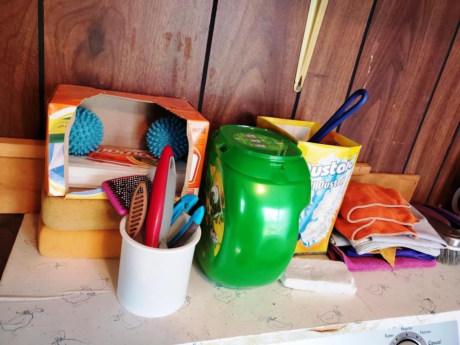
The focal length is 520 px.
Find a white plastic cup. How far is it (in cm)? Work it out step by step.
Location: (154, 274)
Edges: (133, 312), (186, 215)
Span in the image = √((186 − 133)² + (312 − 215)²) = 111 px
Actual span ≈ 15.1 cm
Distance from the camera = focal length × actual span ÷ span in the image = 520 × 15.1 ÷ 111 = 70.7 cm
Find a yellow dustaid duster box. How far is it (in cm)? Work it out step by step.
Location: (322, 176)
Edges: (311, 121), (325, 251)
Span in the image = √((325 − 311)² + (251 − 121)²) = 131 px
Actual span ≈ 21.8 cm
Distance from the camera = focal length × actual span ÷ span in the image = 520 × 21.8 ÷ 131 = 86.5 cm
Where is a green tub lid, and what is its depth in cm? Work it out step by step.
Location: (260, 153)
Edges: (212, 135), (308, 173)
Span in the image = √((308 − 212)² + (173 − 135)²) = 103 px
Actual span ≈ 15.1 cm
Distance from the camera = focal length × actual span ÷ span in the image = 520 × 15.1 ÷ 103 = 76.2 cm
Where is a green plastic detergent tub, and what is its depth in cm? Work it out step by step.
Location: (251, 206)
Edges: (241, 287), (261, 129)
Span in the image = √((261 − 241)² + (287 − 129)²) = 159 px
Actual span ≈ 22.9 cm
Distance from the camera = focal length × actual span ÷ span in the image = 520 × 22.9 ÷ 159 = 74.9 cm
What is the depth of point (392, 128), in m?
1.07
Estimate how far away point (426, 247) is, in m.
0.94
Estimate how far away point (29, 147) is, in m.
0.82
